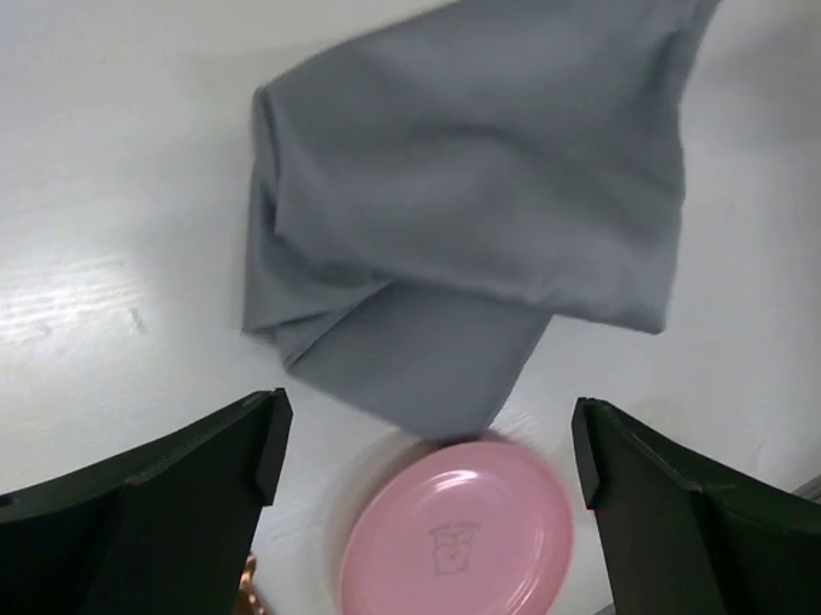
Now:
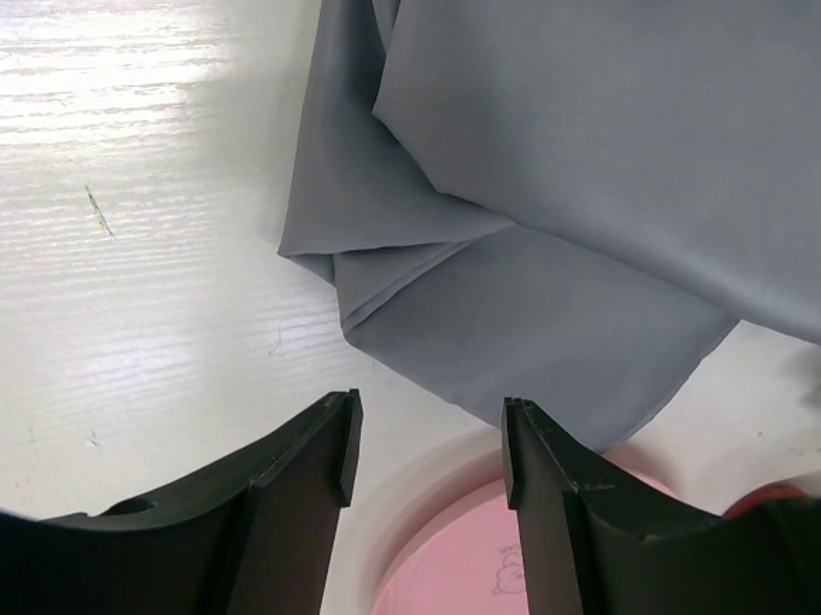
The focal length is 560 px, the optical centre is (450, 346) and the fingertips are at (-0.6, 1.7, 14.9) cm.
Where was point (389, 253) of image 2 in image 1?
[306, 320]
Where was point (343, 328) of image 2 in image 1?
[284, 367]
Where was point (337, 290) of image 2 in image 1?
[278, 348]
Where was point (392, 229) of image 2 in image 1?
[305, 305]
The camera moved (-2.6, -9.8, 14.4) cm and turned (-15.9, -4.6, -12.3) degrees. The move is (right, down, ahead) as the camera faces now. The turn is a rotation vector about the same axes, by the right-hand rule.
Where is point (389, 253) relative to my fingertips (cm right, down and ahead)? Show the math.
Same point in image 1: (306, 320)
Lens distortion: small
Corrected for the turn = (306, 320) rotated by (15.9, 4.6, 12.3) degrees = (372, 134)
Parallax in y = 134 - 253 = -119 px
Pixels from centre = 134 - 346 = -212 px
Depth = (focal length * move down - pixels from centre * move ahead) / parallax = (560 * (-9.8) - (-212) * 14.4) / (-119) = (-5488 - (-3052.8)) / (-119) = -2435.2 / (-119) = 20.5 cm
Right of the camera = (x - centre x) * depth / focal length = (389 - 450) * 20.5 / 560 = -2.2 cm
Down from the camera = (y - centre y) * depth / focal length = (253 - 346) * 20.5 / 560 = -3.4 cm
Offset = (right, down, depth) - fingertips = (-2.2, -3.4, 20.5) - (-0.6, 1.7, 14.9) = (-1.6, -5.1, 5.6) cm
Would the fingertips close on that exact spot? no
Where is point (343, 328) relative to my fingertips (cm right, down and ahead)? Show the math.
Same point in image 1: (284, 367)
Lens distortion: small
Corrected for the turn = (284, 367) rotated by (15.9, 4.6, 12.3) degrees = (343, 179)
Parallax in y = 179 - 328 = -149 px
Pixels from centre = 179 - 346 = -167 px
Depth = (focal length * move down - pixels from centre * move ahead) / parallax = (560 * (-9.8) - (-167) * 14.4) / (-149) = (-5488 - (-2404.8)) / (-149) = -3083.2 / (-149) = 20.7 cm
Right of the camera = (x - centre x) * depth / focal length = (343 - 450) * 20.7 / 560 = -4.0 cm
Down from the camera = (y - centre y) * depth / focal length = (328 - 346) * 20.7 / 560 = -0.7 cm
Offset = (right, down, depth) - fingertips = (-4.0, -0.7, 20.7) - (-0.6, 1.7, 14.9) = (-3.4, -2.4, 5.8) cm
Would the fingertips close on that exact spot? no
